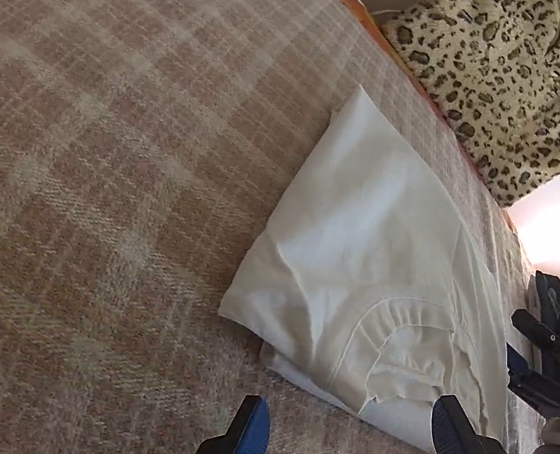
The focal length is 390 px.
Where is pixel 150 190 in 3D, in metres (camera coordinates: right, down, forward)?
(-0.050, -0.015, 0.142)

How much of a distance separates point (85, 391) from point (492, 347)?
0.279 m

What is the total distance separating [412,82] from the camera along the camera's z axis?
0.443m

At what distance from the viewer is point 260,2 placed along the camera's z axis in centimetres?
25.5

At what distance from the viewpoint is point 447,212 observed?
25.9 centimetres

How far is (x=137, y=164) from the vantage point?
0.142 m

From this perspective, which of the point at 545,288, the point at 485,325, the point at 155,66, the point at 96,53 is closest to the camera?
the point at 96,53

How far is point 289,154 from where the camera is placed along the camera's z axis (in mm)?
207

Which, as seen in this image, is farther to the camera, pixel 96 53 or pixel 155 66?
pixel 155 66

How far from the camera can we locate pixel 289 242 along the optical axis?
15.5 cm

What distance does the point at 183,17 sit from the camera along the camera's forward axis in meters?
0.192

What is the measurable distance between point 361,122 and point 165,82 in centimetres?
12.0

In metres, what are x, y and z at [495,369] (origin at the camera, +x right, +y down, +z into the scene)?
(0.168, 0.109, 0.252)

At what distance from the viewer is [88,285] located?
4.46 inches

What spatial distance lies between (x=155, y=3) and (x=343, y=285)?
0.184 meters

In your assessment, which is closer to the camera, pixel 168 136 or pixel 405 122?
pixel 168 136

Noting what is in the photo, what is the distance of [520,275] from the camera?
1.618ft

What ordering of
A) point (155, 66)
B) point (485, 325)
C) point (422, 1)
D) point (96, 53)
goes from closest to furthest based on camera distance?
point (96, 53) < point (155, 66) < point (485, 325) < point (422, 1)

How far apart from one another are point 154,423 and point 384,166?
0.182m

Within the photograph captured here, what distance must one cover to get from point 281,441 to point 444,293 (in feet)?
0.443

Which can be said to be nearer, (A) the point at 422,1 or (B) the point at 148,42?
(B) the point at 148,42

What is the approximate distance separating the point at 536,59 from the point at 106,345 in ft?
1.972

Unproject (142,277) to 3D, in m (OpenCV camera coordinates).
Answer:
(-0.048, 0.016, 0.127)
